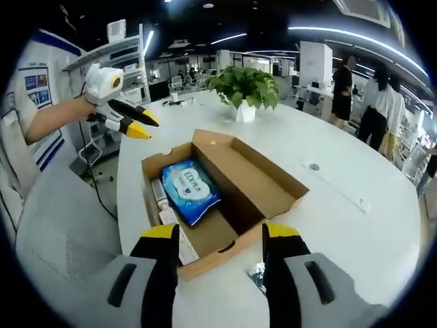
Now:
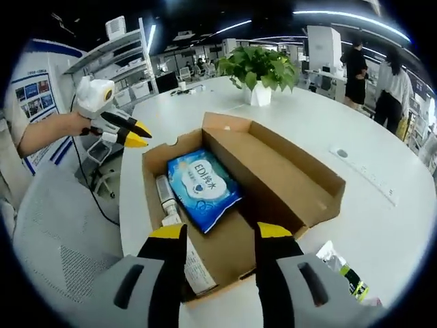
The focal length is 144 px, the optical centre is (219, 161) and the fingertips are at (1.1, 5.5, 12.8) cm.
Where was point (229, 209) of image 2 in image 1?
[211, 207]
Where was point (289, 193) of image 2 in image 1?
[258, 196]
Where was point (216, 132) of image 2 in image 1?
[203, 146]
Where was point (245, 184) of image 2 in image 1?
[224, 189]
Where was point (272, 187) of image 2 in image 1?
[245, 192]
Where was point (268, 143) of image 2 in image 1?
[246, 156]
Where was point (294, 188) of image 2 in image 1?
[263, 192]
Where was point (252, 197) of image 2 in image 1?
[229, 199]
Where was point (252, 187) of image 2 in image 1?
[229, 191]
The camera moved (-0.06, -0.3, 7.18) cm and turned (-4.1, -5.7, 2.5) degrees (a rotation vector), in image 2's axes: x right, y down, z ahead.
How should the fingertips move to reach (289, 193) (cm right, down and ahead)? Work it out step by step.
Match in image 1: (258, 196)
Lens distortion: too large to triangulate
Estimated depth ≈ 17.4 cm
Right of the camera ≈ 9.4 cm
Down from the camera ≈ 4.3 cm
From the fingertips = (right, down, depth) - fingertips = (9.4, 4.3, 17.4) - (1.1, 5.5, 12.8) = (8.3, -1.2, 4.6) cm
Between the fingers? no
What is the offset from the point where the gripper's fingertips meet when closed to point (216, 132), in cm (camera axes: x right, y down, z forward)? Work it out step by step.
Match in image 1: (203, 146)
Lens distortion: small
Without the rotation = (203, 146) rotated by (4.1, 5.7, -2.5) degrees = (216, 136)
Parallax in y = 136 - 132 = 4 px, too small to triangulate
Estimated depth ≈ 31.8 cm
Right of the camera ≈ -0.5 cm
Down from the camera ≈ -6.5 cm
From the fingertips = (right, down, depth) - fingertips = (-0.5, -6.5, 31.8) - (1.1, 5.5, 12.8) = (-1.6, -12.0, 19.0) cm
Between the fingers? no
